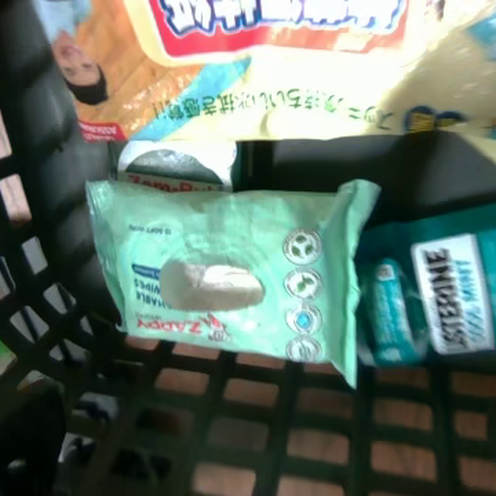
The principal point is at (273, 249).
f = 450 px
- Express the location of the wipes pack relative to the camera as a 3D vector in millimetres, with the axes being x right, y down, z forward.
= (-17, 13, 177)
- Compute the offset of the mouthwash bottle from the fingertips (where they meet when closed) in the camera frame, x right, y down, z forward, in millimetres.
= (89, -16, 86)
